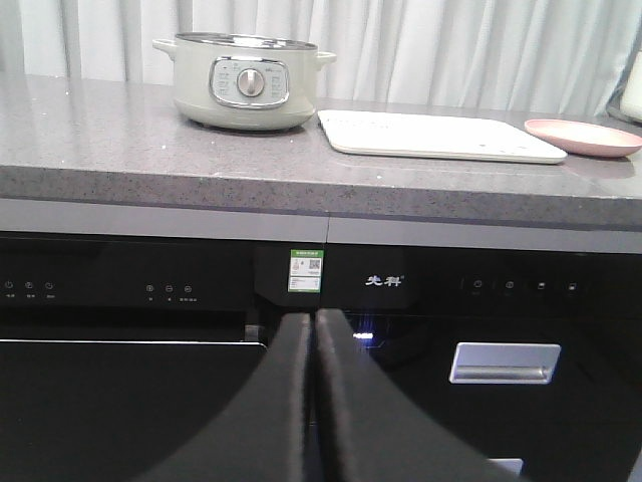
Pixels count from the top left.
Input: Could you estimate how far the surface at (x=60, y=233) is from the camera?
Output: 61.9 centimeters.
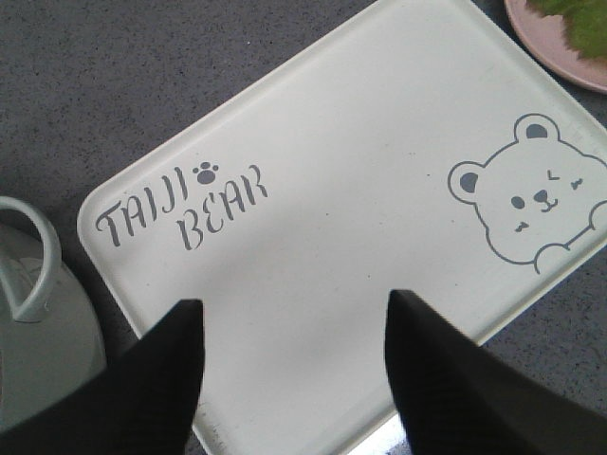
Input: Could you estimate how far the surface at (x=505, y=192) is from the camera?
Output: 36.4 centimeters.
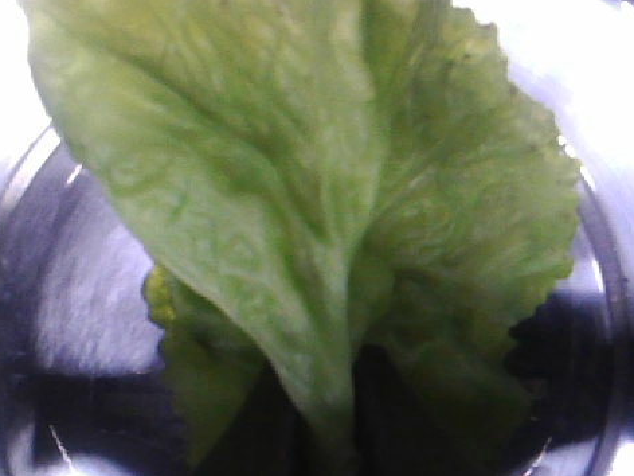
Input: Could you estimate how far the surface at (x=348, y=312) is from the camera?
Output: 10.3 centimeters.
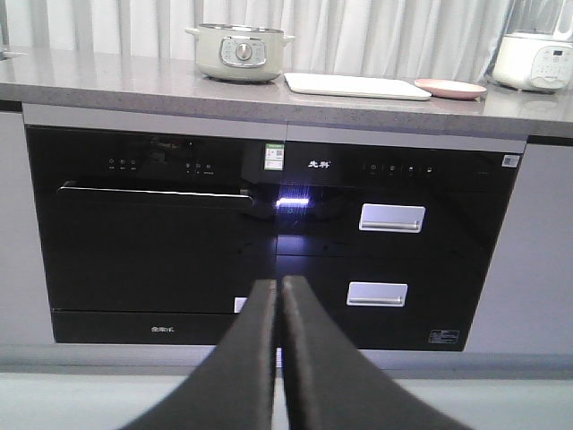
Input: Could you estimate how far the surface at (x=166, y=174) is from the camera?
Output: 106.4 centimeters.
